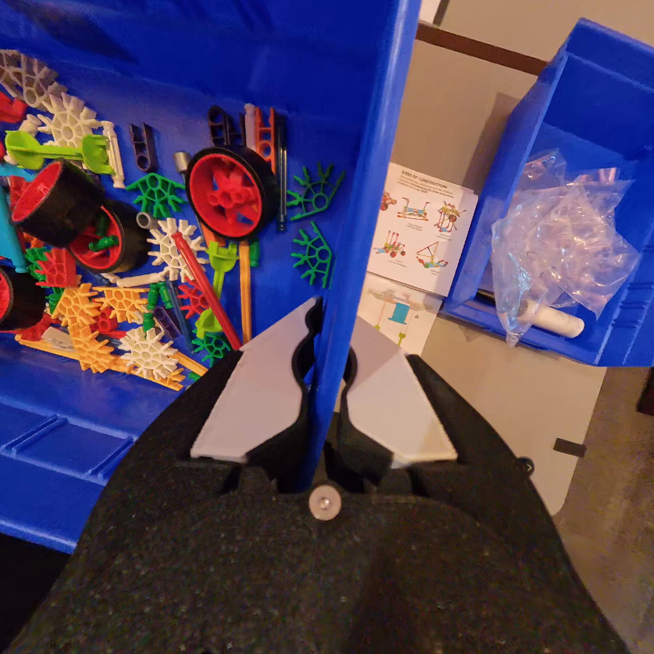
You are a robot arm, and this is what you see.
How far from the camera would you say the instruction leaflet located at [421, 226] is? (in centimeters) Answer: Roughly 35.6 centimeters
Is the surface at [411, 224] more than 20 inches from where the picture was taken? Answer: Nope
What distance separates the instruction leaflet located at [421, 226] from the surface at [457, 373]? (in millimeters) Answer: Roughly 207 millimeters
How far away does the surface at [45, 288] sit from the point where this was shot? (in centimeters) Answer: Roughly 18.9 centimeters
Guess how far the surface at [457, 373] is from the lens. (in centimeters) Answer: Roughly 38.6 centimeters
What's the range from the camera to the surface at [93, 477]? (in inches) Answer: Roughly 5.5 inches
